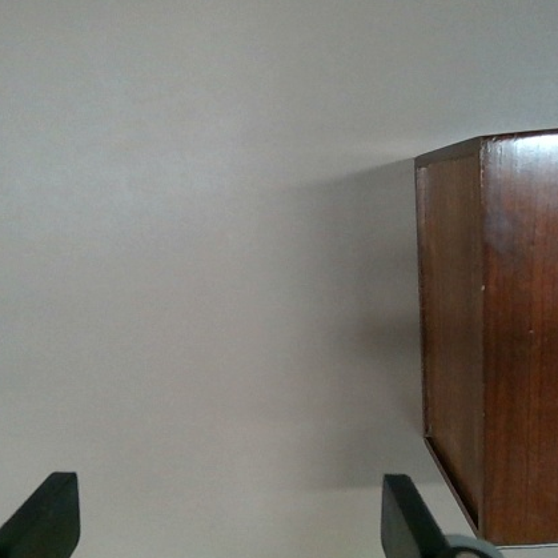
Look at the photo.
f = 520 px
[request] How far ahead along the tool axis is the wooden box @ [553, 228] from the TCP? No need to be exact. Reply in plain English.
[reply] The gripper's remaining advance to be level with the wooden box is 231 mm.
[request] how about the wooden box, up or down from the tool axis in the gripper cam? Reply in plain English.
[reply] To aim directly at the wooden box, the end effector must shift, in its own camera frame, up.
[request] Does the end effector have to travel left to line up with the wooden box?
[reply] no
